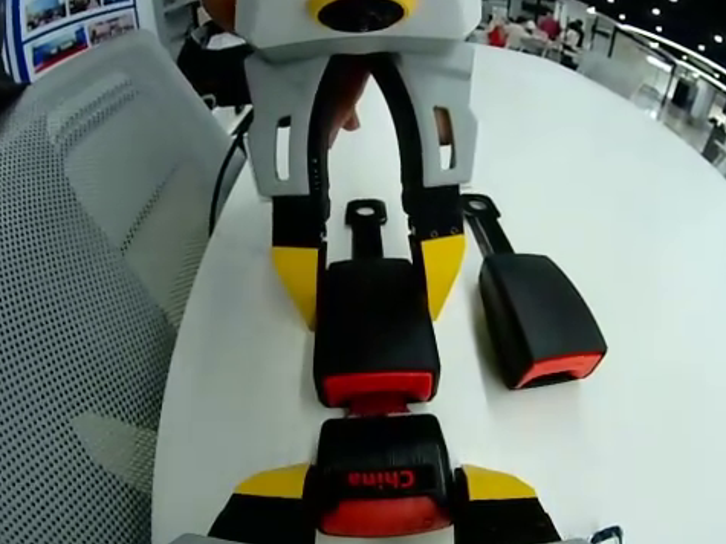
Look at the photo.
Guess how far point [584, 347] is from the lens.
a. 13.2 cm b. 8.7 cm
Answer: a
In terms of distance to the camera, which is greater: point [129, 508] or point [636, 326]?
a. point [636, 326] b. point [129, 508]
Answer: a
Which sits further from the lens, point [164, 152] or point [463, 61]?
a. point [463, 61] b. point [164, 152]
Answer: b
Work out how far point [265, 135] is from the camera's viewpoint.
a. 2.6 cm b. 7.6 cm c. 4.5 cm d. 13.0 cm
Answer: d
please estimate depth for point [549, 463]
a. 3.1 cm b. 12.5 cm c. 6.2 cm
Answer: b
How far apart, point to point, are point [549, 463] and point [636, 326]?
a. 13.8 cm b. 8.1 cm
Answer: a
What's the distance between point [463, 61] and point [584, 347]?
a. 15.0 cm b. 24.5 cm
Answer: a
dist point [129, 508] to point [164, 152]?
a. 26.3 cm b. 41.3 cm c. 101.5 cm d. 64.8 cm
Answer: a
